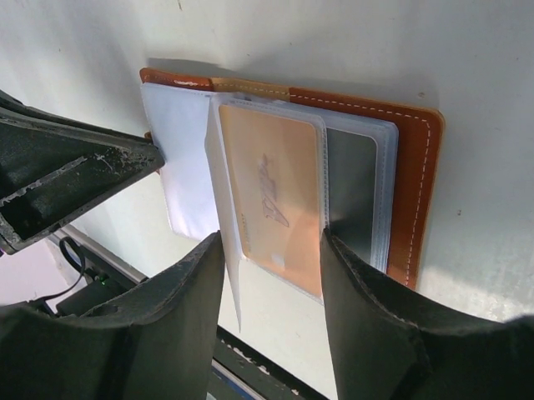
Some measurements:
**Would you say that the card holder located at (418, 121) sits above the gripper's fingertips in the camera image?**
Yes

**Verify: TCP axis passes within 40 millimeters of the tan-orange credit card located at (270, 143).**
Yes

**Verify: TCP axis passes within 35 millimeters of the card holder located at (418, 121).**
No

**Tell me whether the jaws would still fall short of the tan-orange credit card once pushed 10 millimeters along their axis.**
Yes

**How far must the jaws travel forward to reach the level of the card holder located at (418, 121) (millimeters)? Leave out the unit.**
8

